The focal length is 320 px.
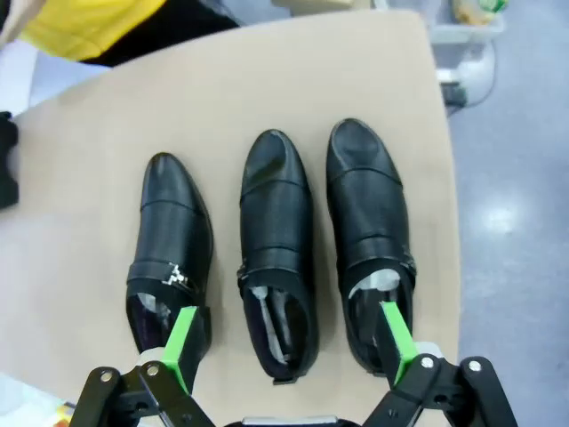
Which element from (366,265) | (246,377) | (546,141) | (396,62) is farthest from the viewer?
(546,141)

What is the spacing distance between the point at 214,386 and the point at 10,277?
50.1 cm

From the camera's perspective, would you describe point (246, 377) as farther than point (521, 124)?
No

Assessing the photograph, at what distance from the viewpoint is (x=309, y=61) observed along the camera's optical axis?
14.63 inches

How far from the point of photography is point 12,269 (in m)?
0.493

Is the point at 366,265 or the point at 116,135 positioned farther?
the point at 116,135

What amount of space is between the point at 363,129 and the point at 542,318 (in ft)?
4.667

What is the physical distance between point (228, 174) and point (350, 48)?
8.80 inches

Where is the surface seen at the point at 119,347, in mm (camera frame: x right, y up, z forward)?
(-262, -202, 439)

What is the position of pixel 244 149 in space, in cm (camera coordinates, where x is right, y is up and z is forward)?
(-5.0, 8.6, 39.1)

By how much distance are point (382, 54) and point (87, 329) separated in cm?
60.6

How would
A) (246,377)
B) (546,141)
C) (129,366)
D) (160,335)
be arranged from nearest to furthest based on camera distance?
(160,335) < (246,377) < (129,366) < (546,141)

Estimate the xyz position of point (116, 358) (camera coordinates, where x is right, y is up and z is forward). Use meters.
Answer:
(-0.272, -0.225, 0.441)

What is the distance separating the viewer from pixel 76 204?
1.464ft

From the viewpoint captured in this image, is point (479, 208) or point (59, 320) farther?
point (479, 208)

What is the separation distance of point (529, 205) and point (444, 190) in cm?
113.3

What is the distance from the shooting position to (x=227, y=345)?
0.403 m

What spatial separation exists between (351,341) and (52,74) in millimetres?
2317

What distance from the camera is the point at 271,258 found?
0.992 ft

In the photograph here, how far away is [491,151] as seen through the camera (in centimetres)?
112.8

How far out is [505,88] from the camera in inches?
43.32

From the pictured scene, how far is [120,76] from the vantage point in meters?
0.423

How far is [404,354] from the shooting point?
0.321 feet
